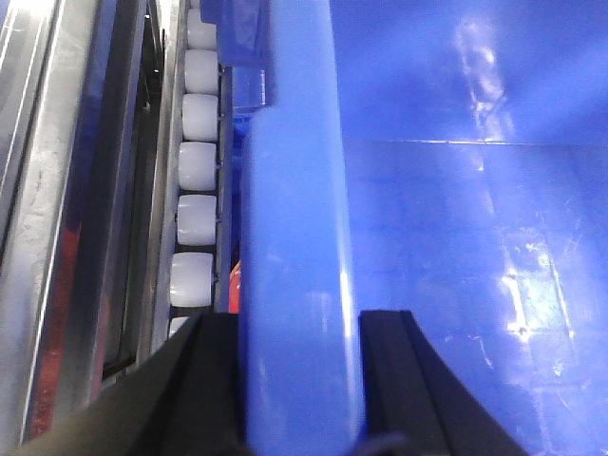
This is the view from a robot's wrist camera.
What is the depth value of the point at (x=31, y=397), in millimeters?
216

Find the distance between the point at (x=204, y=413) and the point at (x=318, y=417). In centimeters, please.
1.8

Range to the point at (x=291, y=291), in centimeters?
8.3

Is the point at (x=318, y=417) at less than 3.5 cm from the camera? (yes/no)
no

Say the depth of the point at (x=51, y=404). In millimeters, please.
225

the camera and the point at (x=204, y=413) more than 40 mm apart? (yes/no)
yes

